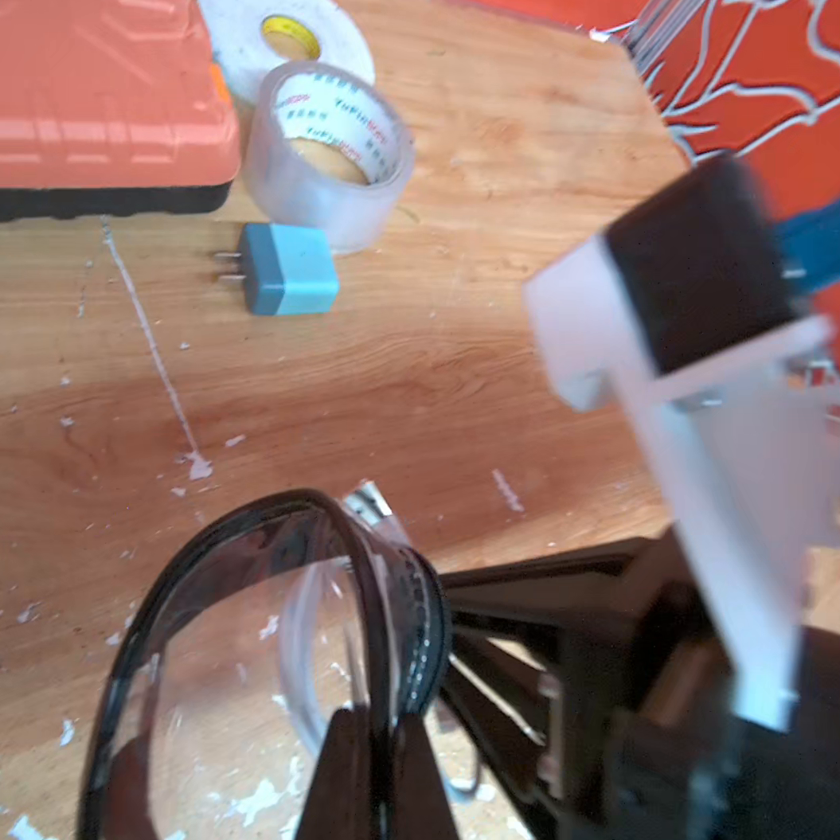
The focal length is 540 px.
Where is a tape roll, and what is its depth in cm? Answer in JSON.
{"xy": [319, 105], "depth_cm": 33.3}
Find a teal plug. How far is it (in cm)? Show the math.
Pixel: (282, 255)
Opposite edges: (278, 224), (278, 314)
Apparent size = 314 − 224 = 90 px
Physical size ≈ 4.5 cm
Depth = focal length × physical size ÷ apparent size = 540 × 4.5 ÷ 90 = 27.0 cm
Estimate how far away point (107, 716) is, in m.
0.119
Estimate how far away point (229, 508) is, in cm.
25.0
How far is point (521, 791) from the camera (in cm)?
13.6
